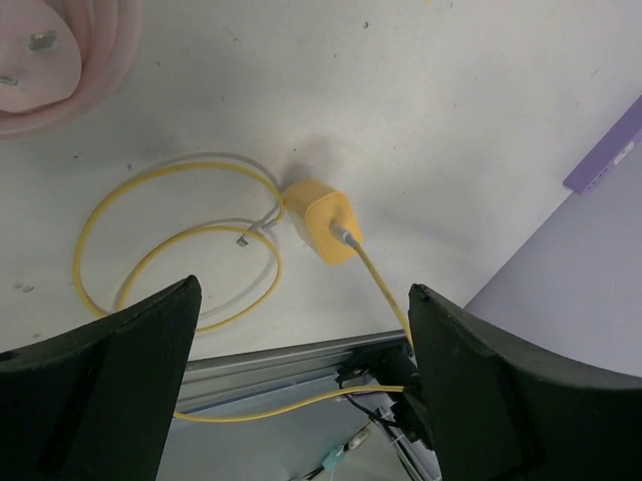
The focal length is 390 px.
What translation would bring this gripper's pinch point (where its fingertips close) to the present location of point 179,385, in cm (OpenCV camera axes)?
(-4.1, 3.0, -1.9)

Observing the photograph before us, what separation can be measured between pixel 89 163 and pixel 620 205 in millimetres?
803

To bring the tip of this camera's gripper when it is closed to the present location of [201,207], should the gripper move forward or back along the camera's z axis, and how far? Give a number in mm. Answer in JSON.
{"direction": "forward", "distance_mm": 78}

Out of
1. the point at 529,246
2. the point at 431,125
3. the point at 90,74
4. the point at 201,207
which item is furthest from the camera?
the point at 529,246

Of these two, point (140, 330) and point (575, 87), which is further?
point (575, 87)

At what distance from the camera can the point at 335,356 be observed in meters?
0.52

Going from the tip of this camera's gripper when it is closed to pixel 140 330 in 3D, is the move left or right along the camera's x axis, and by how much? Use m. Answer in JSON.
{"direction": "left", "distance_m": 0.041}

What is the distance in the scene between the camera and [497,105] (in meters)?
0.34

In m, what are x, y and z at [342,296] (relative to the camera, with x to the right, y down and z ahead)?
(0.024, 0.055, 0.412)

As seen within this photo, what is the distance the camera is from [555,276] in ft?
2.40

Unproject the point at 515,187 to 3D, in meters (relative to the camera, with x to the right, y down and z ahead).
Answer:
(0.246, -0.069, 0.490)

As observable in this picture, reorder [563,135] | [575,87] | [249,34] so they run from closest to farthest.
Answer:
[249,34] < [575,87] < [563,135]

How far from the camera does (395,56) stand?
0.769 ft

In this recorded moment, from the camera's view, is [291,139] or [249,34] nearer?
[249,34]

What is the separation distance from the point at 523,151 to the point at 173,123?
0.39m

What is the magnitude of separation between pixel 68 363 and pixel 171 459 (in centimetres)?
44.9

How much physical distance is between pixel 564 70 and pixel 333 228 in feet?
1.01

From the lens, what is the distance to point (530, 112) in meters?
0.38

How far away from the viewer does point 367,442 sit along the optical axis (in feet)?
3.40

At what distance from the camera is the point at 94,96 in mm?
137

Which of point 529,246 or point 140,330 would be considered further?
point 529,246

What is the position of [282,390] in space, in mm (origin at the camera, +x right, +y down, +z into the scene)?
(-46, 181, 480)

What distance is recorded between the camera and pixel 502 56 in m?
0.29

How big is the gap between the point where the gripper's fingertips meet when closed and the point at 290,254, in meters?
0.16

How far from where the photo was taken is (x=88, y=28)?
0.432ft

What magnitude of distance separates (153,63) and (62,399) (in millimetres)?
140

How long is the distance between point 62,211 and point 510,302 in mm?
793
